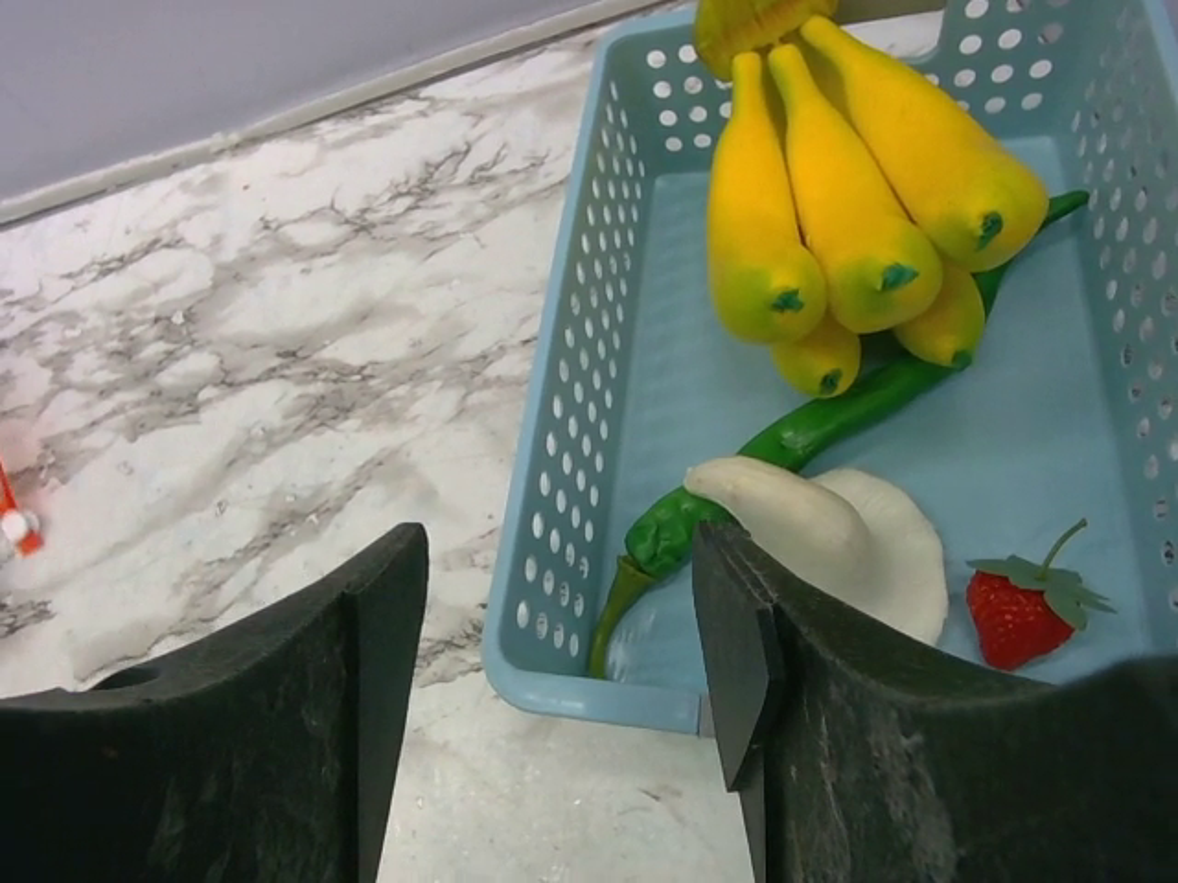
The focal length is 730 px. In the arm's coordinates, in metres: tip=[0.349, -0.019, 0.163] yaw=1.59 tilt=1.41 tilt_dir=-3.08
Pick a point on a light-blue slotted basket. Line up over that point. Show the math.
Light-blue slotted basket: at (1053, 433)
Spot straight below the gripper: (677, 678)
Error right in the image ≈ 0.151 m
Error up in the image ≈ 0.077 m
Image right, in the arm's axes = (cos(yaw), sin(yaw)) = (cos(1.59), sin(1.59)) = (-0.019, 1.000)
Image up, in the arm's axes = (-sin(yaw), cos(yaw)) = (-1.000, -0.019)
Move = error right * image right + error up * image up = 0.151 * (-0.019, 1.000) + 0.077 * (-1.000, -0.019) = (-0.080, 0.150) m
Target = tip + move = (0.349, -0.019) + (-0.080, 0.150) = (0.269, 0.131) m
Distance to move = sqrt((-0.080)^2 + 0.150^2) = 0.170 m
Lined up before moving (within 0.02 m)? 0.170 >= 0.02, so no
